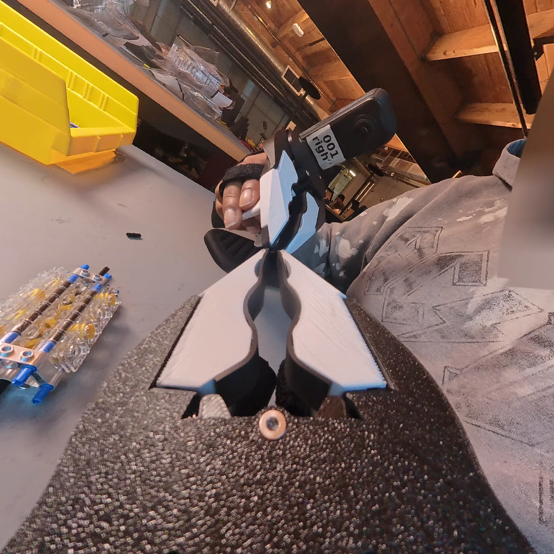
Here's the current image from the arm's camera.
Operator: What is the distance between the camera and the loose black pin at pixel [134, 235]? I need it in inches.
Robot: The camera is 11.1 in from the loose black pin at pixel [134, 235].
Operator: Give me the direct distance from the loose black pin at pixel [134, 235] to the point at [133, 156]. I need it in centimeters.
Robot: approx 30.7 cm
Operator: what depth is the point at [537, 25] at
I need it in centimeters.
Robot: I'd say 229.5 cm.
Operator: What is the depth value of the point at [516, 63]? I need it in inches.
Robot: Estimated at 96.1 in.
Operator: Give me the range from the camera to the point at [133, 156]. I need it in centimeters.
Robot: Estimated at 48.1 cm.
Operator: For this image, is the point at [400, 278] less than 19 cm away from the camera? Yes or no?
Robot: no
